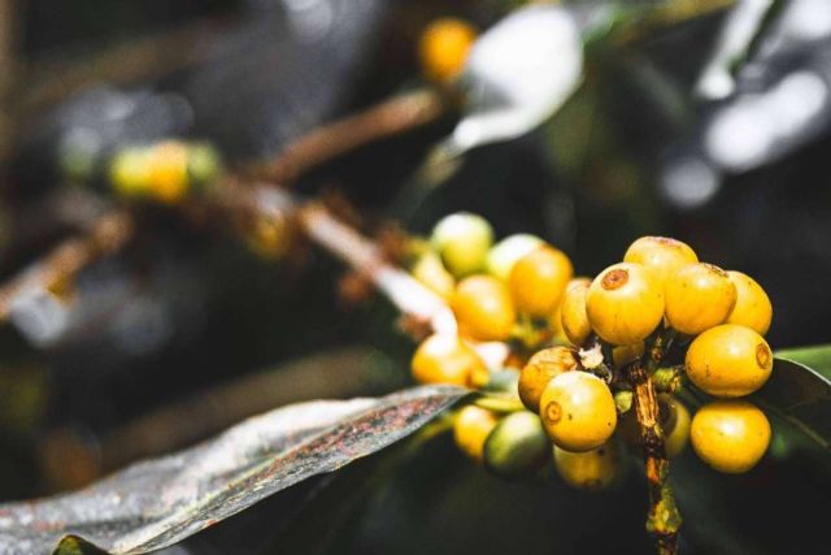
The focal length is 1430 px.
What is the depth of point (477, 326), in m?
0.289
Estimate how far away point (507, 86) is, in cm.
33.9
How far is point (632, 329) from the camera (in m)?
0.237
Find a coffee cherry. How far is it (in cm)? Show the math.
Position in the image: (729, 360)
Edge pixels: (686, 361), (773, 360)
Span in the image = √((773 - 686)² + (361 - 360)²) = 87 px
Actual span ≈ 1.4 cm
Distance from the camera = focal length · actual span / span in the image = 1430 · 1.4 / 87 = 23.0 cm
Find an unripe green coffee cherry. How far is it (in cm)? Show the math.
Position in the image: (517, 446)
Edge pixels: (492, 471), (539, 419)
Span in the image = √((539 - 492)² + (471 - 419)²) = 70 px
Actual span ≈ 1.3 cm
Distance from the camera = focal length · actual span / span in the image = 1430 · 1.3 / 70 = 26.6 cm
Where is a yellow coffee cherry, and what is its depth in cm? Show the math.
Position in the image: (730, 436)
Edge pixels: (691, 428), (769, 442)
Span in the image = √((769 - 691)² + (442 - 428)²) = 79 px
Actual span ≈ 1.3 cm
Distance from the camera = focal length · actual span / span in the image = 1430 · 1.3 / 79 = 23.5 cm
